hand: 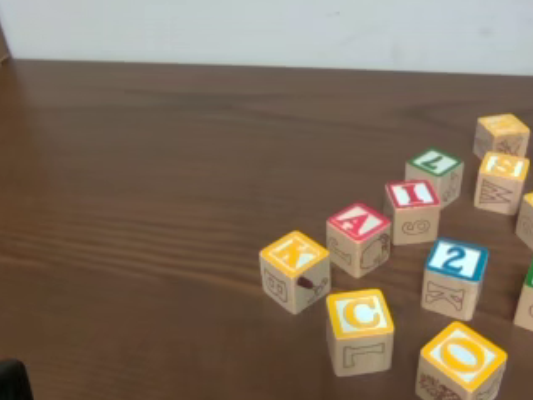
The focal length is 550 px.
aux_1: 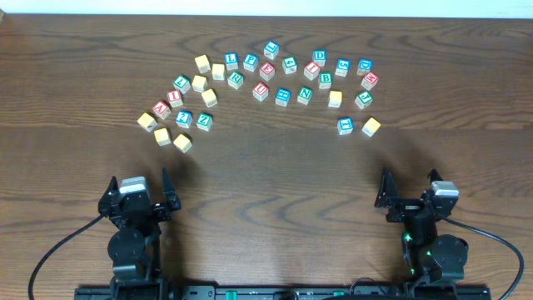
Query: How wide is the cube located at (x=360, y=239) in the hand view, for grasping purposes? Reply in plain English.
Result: Just about 3.9 centimeters.
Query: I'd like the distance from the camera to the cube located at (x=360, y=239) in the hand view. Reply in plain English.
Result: Around 32.2 centimeters.
